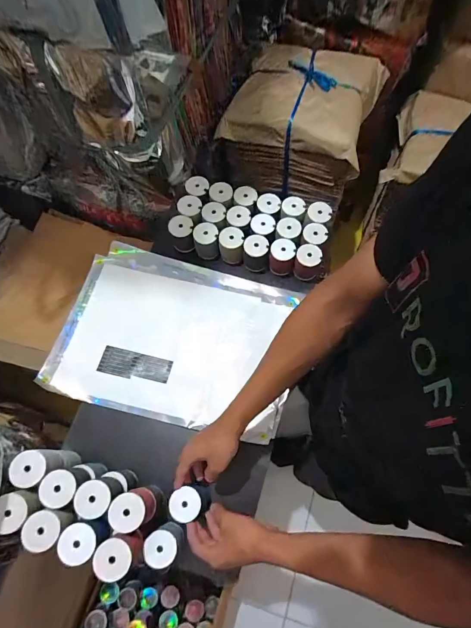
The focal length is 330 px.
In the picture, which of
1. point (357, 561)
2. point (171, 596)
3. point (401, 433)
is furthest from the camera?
point (171, 596)

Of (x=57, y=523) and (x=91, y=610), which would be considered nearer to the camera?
(x=57, y=523)

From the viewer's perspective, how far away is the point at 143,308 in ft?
2.478

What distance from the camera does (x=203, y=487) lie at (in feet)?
1.971

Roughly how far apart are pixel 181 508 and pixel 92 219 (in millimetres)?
854

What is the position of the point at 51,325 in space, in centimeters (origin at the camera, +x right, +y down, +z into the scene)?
(-45.2, 3.3, 84.5)

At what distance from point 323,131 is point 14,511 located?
41.37 inches

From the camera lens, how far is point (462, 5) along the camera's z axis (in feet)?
3.173

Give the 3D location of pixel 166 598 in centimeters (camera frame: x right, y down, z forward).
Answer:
(-21.8, 89.8, 98.5)

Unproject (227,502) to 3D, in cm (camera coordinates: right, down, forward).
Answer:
(-1.4, 35.4, 59.4)

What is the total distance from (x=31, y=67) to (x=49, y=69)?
0.167 ft

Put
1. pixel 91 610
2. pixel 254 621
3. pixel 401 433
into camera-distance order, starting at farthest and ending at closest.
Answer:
pixel 254 621 > pixel 91 610 > pixel 401 433

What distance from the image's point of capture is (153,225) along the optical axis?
968mm

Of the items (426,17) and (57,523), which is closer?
(57,523)

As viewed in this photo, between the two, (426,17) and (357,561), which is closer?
(357,561)

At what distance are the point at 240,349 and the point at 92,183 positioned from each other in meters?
0.635

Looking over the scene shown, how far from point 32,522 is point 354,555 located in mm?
468

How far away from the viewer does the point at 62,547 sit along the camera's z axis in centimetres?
47.5

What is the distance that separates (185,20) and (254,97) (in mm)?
238

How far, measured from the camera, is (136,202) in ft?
3.023

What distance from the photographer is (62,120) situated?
2.408 feet

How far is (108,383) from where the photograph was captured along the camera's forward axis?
2.258ft

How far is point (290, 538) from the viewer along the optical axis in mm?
425
